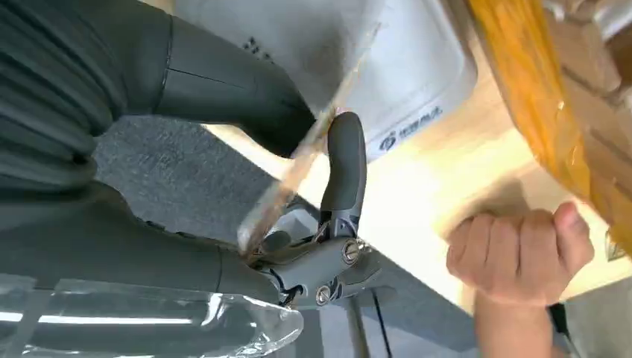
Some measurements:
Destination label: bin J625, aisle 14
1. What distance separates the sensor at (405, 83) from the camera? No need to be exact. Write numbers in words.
fifteen centimetres
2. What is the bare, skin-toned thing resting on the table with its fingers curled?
It is a person's hand, closed into a fist.
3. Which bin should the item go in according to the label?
It should go in bin J625.
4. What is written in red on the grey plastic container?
The writing on the grey container is dark, not red.
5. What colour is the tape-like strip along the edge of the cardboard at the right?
It is orange.
